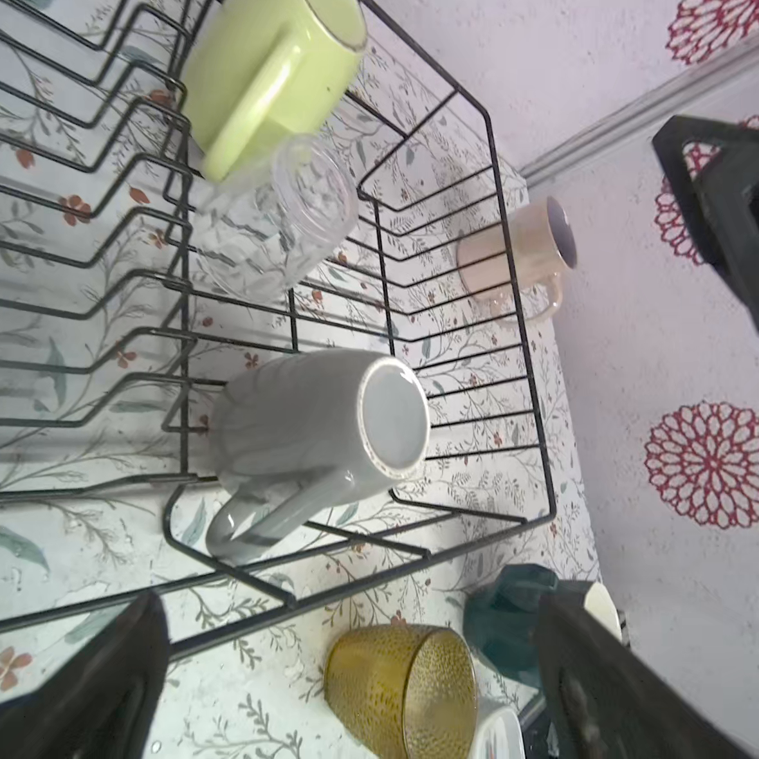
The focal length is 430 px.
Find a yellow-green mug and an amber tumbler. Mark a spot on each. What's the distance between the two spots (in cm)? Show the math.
Yellow-green mug: pixel (275, 55), depth ≈ 21.6 cm
Amber tumbler: pixel (400, 676), depth ≈ 23.5 cm
Difference across the image ≈ 31.0 cm
Depth difference = 23.5 − 21.6 = 1.9 cm
Distance = √(difference across the image² + depth difference²) = √(31.0² + 1.9²) = 31.1 cm
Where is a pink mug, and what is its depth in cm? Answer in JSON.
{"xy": [541, 235], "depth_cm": 46.3}
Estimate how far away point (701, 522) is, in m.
0.65
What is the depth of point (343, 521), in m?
0.32
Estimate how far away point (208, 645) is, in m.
0.13
